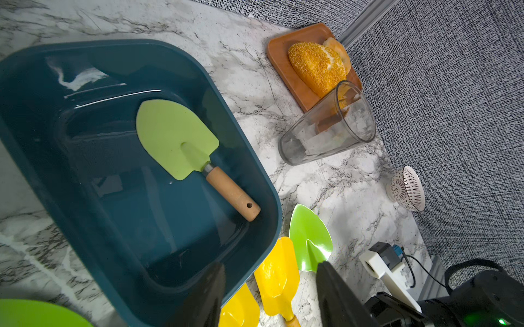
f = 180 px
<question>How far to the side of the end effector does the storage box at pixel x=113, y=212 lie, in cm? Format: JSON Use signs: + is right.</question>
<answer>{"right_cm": -15.2}</answer>
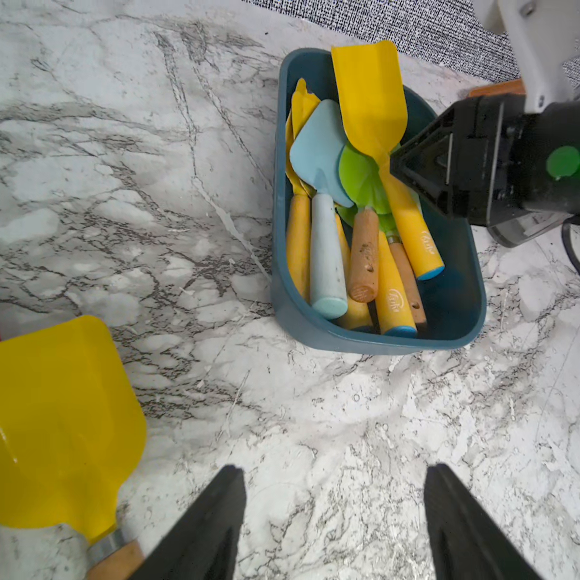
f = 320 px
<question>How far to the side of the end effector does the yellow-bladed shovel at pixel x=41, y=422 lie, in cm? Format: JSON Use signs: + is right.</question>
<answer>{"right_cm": -13.8}</answer>
